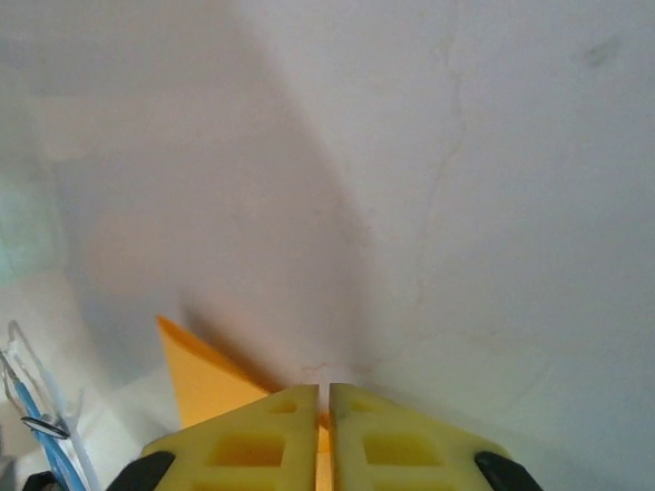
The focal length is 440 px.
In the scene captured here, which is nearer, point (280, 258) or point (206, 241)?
point (280, 258)

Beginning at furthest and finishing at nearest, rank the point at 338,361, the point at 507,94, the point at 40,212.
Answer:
the point at 40,212
the point at 338,361
the point at 507,94

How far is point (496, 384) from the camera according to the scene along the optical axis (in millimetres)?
73

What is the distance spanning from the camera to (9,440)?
63.4 centimetres

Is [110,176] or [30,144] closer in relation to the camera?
[110,176]

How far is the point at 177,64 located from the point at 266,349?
0.251 ft

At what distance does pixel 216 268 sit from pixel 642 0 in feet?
0.34

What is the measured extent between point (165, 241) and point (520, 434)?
0.11 meters

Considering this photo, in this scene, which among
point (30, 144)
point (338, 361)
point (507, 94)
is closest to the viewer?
point (507, 94)

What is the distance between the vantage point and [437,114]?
0.07 m

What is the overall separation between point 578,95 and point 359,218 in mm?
40

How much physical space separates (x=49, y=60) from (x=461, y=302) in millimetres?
176

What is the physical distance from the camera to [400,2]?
0.06m

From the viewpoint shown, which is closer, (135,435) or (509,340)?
(509,340)

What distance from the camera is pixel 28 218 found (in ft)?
0.86

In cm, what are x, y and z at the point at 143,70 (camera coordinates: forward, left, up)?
(11.9, 5.1, 4.8)

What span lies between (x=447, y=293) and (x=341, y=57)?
0.143ft

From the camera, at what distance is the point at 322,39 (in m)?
0.07

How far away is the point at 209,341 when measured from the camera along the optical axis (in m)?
0.14

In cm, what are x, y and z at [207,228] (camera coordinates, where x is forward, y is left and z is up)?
(12.0, 3.3, 0.5)

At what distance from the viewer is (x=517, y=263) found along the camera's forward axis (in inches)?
2.52

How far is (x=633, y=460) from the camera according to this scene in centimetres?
6.1

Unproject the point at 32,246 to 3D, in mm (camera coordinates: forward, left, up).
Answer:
(279, 192, -1)
